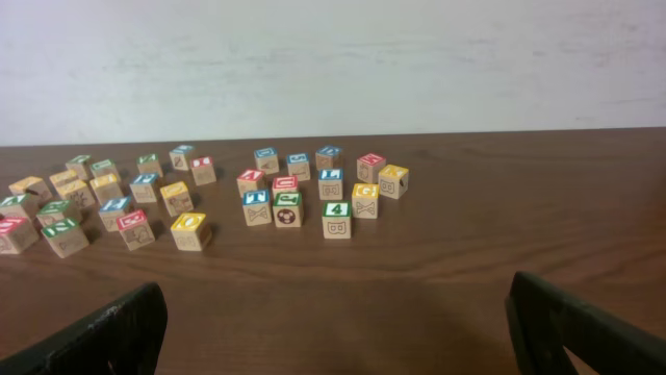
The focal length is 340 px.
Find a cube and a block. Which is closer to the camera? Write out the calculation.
Cube: pixel (393, 175), depth ≈ 42.7 cm
Block: pixel (190, 228), depth ≈ 35.8 cm
Comparison: 35.8 < 42.7
Closer to the camera: block
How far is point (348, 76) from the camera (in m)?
0.571
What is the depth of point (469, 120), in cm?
59.7
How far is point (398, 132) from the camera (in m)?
0.618
